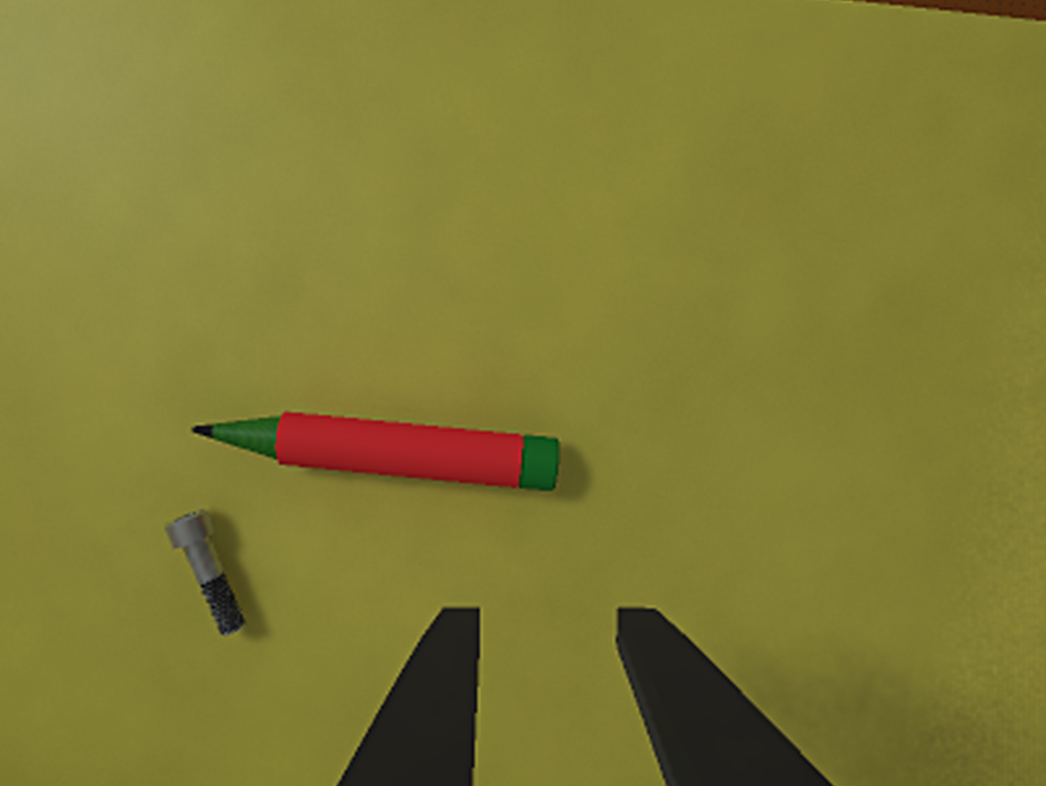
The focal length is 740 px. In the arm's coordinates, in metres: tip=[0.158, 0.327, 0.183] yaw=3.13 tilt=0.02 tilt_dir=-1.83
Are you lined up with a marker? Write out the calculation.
Marker: at (397, 450)
Spot straight below the gripper: (523, 499)
Gap right in the image ~ -0.042 m
Gap up in the image ~ 0.021 m
Image right, in the arm's axes = (cos(yaw), sin(yaw)) = (cos(3.13), sin(3.13)) = (-1.000, 0.012)
Image up, in the arm's axes = (-sin(yaw), cos(yaw)) = (-0.012, -1.000)
Move = gap right * image right + gap up * image up = -0.042 * (-1.000, 0.012) + 0.021 * (-0.012, -1.000) = (0.042, -0.022) m
Goal = tip + move = (0.158, 0.327) + (0.042, -0.022) = (0.200, 0.305) m
Distance to move = sqrt(0.042**2 + (-0.022)**2) = 0.047 m
Lined up (within 0.02 m)? 0.047 >= 0.02, so no
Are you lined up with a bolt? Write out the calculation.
Bolt: at (207, 567)
Spot straight below the gripper: (523, 499)
Gap right in the image ~ -0.109 m
Gap up in the image ~ -0.021 m
Image right, in the arm's axes = (cos(yaw), sin(yaw)) = (cos(3.13), sin(3.13)) = (-1.000, 0.012)
Image up, in the arm's axes = (-sin(yaw), cos(yaw)) = (-0.012, -1.000)
Move = gap right * image right + gap up * image up = -0.109 * (-1.000, 0.012) + (-0.021) * (-0.012, -1.000) = (0.109, 0.020) m
Goal = tip + move = (0.158, 0.327) + (0.109, 0.020) = (0.267, 0.347) m
Distance to move = sqrt(0.109**2 + 0.020**2) = 0.111 m
Lined up (within 0.02 m)? 0.111 >= 0.02, so no
